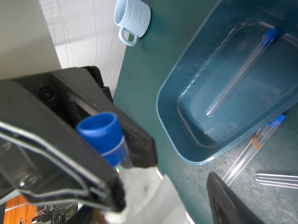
Tell me how much more distant the point at [188, 119] is than the point at [221, 174]. (Unit: mm) No need to be exact. -> About 54 mm
Farther one, the point at [138, 12] or the point at [198, 96]? -> The point at [138, 12]
What's the depth to the point at [267, 64] in mm? No need to be exact. -> About 178 mm
is the point at [246, 18] more distant from the lens than the point at [297, 131] -> Yes
How far apart, point to point, are the point at [188, 119] and the point at [221, 174] in mm? No need to be exact. -> About 119 mm
need distance the point at [246, 18] to the point at [138, 12]
(Unit: mm) No need to be exact. -> About 297 mm
